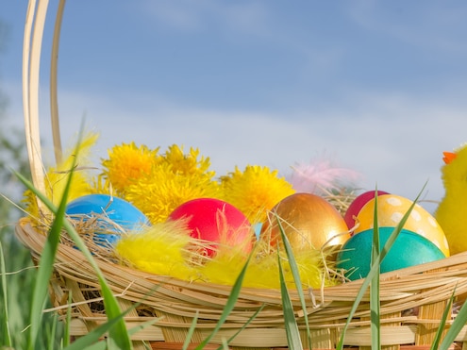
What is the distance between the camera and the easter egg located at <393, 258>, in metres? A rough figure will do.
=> roughly 0.48 metres
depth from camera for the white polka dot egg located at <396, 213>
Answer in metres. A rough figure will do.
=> roughly 0.54 metres
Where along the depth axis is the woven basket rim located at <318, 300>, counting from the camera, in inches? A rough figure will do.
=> roughly 17 inches
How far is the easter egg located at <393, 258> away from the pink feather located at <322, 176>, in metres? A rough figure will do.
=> roughly 0.21 metres
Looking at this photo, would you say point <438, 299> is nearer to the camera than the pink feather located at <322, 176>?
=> yes
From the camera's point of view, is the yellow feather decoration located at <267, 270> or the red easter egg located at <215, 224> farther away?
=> the red easter egg
